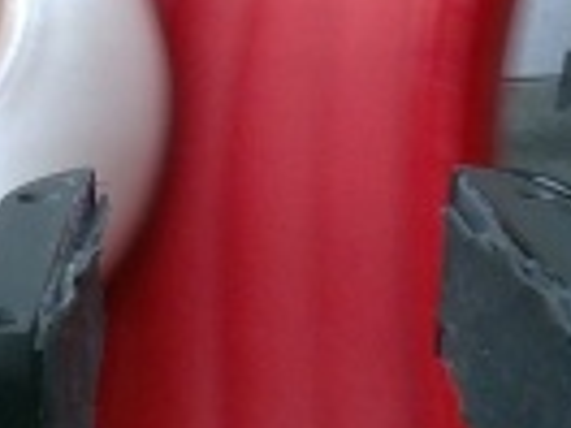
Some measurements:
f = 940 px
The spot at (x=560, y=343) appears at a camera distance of 80 mm.
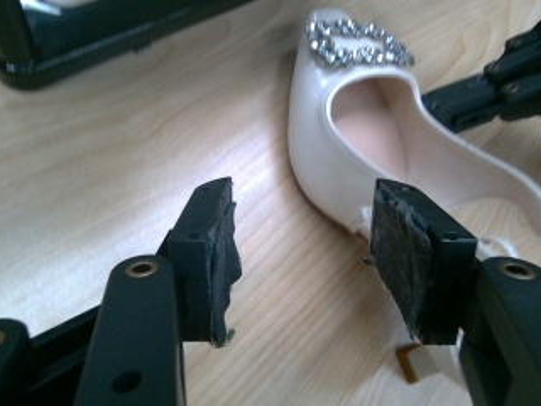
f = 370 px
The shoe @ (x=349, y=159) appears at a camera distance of 173 mm.
